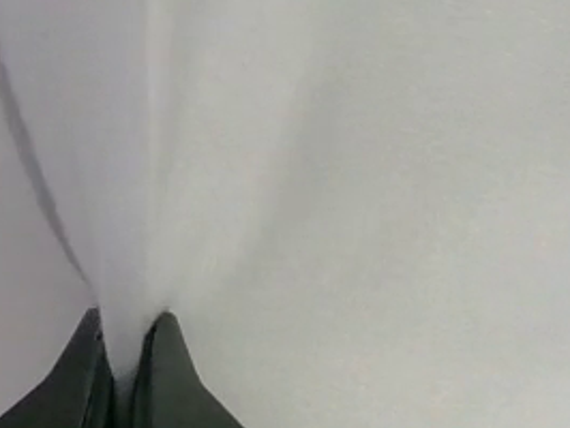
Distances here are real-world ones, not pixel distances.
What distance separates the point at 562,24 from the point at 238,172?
111 mm

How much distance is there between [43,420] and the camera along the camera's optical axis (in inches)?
3.58

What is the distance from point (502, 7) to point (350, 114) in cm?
5.6

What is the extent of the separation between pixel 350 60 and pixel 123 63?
6.8cm

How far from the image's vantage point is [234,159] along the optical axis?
218 mm

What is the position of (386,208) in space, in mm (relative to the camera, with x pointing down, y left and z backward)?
(-1, -28, -248)

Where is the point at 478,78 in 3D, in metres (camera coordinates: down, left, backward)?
(-0.039, -0.055, -0.254)

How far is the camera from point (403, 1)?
241mm

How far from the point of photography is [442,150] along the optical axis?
0.831 feet

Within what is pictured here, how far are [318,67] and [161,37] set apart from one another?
0.157ft

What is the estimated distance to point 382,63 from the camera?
240 millimetres

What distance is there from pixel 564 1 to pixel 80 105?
148mm

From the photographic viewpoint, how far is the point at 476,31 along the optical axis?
0.822 feet

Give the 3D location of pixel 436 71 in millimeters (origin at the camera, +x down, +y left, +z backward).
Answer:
(-40, -42, -248)

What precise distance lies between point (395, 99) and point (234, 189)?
0.056m

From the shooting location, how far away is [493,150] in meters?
0.260

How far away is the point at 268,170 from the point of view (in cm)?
22.5

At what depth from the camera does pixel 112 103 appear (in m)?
0.197
